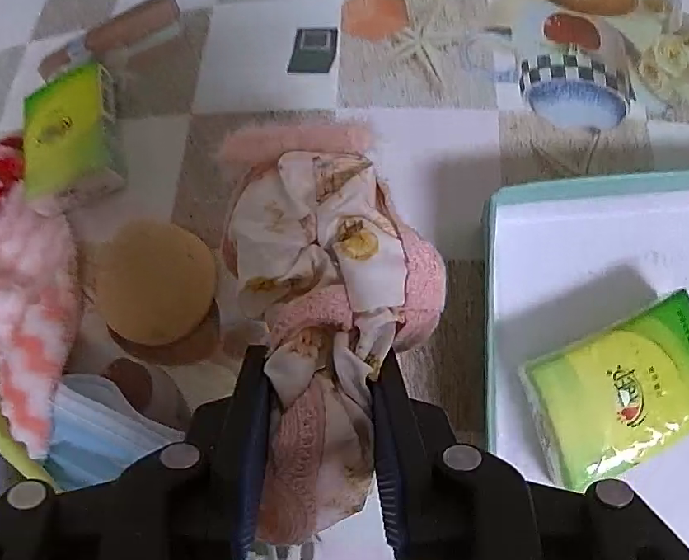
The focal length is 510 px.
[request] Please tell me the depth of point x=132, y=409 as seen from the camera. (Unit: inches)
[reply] Around 7.0 inches.
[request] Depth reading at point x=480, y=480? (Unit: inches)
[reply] Around 2.9 inches.
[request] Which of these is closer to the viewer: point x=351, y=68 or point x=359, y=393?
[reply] Point x=359, y=393.
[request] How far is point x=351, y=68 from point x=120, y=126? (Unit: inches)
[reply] Around 4.5 inches.
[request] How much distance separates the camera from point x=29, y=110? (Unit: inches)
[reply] Around 8.0 inches.
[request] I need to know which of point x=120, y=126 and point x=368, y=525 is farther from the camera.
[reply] Point x=120, y=126.
